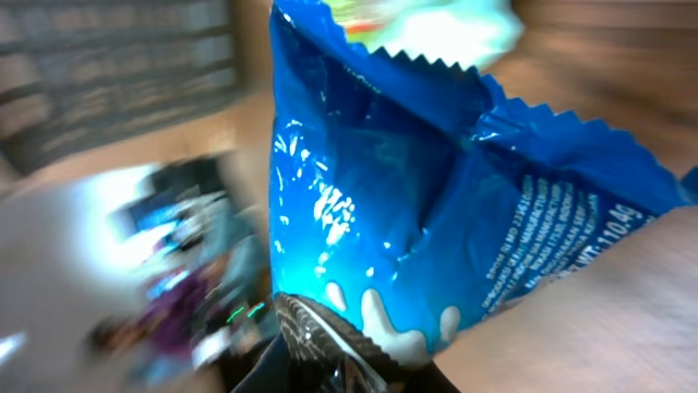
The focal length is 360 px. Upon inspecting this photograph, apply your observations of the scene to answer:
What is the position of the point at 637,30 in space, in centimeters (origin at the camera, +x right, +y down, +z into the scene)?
(8.3, -4.7, 10.0)

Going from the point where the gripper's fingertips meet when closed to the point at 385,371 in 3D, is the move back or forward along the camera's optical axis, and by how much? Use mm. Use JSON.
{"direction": "back", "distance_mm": 34}

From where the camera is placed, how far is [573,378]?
0.495 feet

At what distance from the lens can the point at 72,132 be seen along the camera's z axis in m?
0.361

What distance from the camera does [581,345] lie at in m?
0.143

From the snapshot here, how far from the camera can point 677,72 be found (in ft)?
0.312

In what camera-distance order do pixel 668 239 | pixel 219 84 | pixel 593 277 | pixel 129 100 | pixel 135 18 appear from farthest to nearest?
pixel 219 84
pixel 129 100
pixel 135 18
pixel 593 277
pixel 668 239

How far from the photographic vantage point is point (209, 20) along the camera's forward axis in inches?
15.44

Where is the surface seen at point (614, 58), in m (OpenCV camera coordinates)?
(0.081, -0.041, 0.106)

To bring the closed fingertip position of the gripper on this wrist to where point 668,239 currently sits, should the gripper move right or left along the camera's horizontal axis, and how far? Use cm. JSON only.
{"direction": "right", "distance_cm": 9.9}

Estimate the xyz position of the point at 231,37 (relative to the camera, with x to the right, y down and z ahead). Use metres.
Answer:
(-0.133, -0.183, 0.410)

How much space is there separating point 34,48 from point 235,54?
18.3 centimetres

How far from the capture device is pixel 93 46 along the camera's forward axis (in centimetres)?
33.2

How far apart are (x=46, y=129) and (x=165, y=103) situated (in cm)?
11.2

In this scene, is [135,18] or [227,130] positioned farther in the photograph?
[227,130]

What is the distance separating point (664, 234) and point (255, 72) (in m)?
0.361

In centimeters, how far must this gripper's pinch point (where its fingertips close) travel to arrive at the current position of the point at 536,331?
11.3

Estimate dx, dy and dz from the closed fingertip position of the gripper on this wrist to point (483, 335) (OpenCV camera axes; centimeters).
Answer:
(7.6, 4.2, 9.7)

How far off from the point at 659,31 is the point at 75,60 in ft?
1.376

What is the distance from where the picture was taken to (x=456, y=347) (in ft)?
0.711

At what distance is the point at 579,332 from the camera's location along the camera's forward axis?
0.142m

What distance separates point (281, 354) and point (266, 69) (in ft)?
1.072

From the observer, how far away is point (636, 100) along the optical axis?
0.343 ft

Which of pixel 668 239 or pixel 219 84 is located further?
pixel 219 84

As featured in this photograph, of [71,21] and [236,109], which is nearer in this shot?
[71,21]

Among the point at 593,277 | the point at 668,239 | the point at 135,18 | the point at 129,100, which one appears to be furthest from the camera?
the point at 129,100

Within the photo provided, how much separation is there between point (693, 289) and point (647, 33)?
77mm
